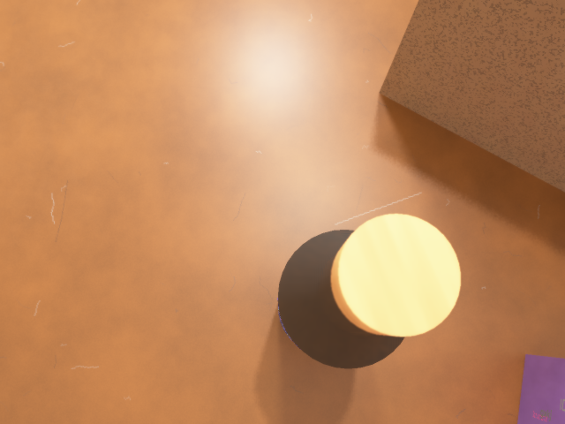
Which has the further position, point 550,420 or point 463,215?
point 463,215

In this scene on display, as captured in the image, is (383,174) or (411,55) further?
(383,174)

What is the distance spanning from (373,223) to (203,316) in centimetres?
24.4

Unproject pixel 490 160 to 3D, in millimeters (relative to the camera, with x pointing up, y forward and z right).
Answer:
(40, 368, 162)

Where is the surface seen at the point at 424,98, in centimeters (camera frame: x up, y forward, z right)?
(8.5, 35.4, 10.7)

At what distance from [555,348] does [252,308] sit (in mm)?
217

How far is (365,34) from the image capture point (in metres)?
0.393

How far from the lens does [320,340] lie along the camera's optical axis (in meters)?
0.181

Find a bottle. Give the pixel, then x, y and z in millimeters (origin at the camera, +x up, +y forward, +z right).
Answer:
[370, 289], at (-19, 115, 21)

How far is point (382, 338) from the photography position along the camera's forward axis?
17.2 cm

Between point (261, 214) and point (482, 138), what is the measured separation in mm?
178

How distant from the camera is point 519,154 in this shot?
351 millimetres

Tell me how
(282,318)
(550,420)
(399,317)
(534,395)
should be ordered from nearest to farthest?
(399,317) → (282,318) → (550,420) → (534,395)

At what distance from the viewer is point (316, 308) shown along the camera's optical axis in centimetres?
17.0

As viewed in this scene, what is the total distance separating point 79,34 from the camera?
1.284 ft

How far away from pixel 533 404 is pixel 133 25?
0.413 metres

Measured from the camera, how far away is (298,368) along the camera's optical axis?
33.0 centimetres

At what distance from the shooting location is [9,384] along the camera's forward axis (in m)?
0.326
